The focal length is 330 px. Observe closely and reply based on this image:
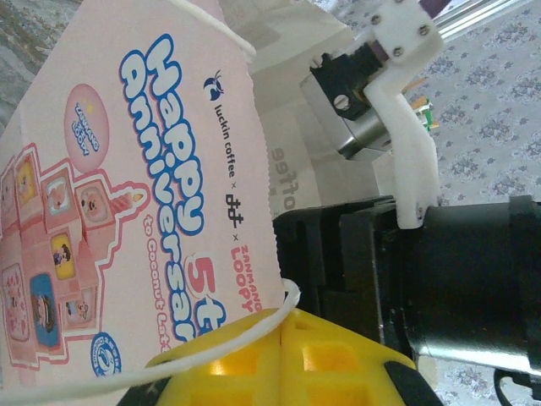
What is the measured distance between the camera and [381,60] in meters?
0.120

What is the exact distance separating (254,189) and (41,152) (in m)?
0.137

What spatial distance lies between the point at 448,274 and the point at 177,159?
9.1cm

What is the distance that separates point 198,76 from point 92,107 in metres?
0.060

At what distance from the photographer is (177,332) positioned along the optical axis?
114 mm

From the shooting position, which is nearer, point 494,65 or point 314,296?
point 314,296

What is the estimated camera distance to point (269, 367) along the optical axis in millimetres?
61

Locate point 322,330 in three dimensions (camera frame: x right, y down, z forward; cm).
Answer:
(1.1, 2.9, 7.5)

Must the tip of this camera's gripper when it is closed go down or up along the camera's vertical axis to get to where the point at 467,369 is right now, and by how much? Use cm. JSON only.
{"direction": "down", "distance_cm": 28.3}

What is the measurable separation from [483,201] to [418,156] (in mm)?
641

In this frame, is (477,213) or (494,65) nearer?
(477,213)

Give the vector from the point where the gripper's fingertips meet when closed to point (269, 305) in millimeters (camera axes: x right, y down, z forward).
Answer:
(-3, -6, 0)

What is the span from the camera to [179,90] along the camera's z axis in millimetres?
99

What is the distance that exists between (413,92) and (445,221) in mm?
744

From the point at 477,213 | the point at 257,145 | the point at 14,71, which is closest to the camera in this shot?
the point at 257,145

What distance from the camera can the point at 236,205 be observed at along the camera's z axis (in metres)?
0.091

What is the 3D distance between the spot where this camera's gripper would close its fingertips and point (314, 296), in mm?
15

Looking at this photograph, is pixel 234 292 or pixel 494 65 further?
pixel 494 65

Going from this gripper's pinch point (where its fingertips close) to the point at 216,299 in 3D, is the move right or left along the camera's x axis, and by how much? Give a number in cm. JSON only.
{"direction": "left", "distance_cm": 1.9}

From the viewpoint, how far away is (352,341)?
7.0 cm

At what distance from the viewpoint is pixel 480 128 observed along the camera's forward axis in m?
0.657

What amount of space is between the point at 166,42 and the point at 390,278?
9.8cm

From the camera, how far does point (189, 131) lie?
9.8cm

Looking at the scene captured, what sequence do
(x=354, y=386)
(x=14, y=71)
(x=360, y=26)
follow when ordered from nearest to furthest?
(x=354, y=386) → (x=14, y=71) → (x=360, y=26)

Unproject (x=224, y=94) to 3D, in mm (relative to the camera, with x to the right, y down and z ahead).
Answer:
(-14, -29, 89)

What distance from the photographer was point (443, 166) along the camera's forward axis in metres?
0.698

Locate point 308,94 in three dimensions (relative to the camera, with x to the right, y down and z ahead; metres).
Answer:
(0.013, -0.044, 0.132)
